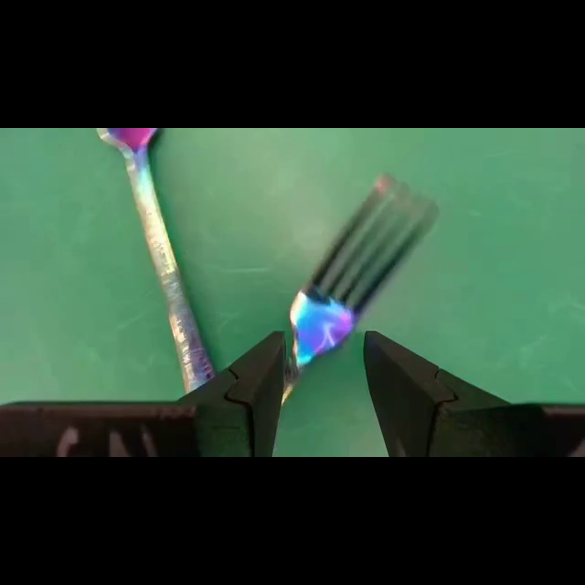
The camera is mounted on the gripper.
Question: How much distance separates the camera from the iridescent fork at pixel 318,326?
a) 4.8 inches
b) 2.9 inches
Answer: a

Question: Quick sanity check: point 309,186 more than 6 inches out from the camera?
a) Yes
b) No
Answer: b

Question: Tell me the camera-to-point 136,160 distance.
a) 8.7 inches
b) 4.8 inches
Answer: b

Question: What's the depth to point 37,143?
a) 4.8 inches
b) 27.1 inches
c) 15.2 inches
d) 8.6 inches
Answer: a

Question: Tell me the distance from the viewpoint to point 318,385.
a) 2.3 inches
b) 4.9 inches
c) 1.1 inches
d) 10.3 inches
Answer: b

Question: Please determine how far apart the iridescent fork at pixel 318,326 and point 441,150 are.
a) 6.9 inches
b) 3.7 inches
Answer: b

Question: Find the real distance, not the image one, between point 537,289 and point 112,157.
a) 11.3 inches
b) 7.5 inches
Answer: b

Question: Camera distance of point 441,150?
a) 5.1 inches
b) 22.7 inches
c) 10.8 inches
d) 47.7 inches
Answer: a

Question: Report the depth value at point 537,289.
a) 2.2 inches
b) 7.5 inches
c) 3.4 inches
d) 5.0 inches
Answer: d

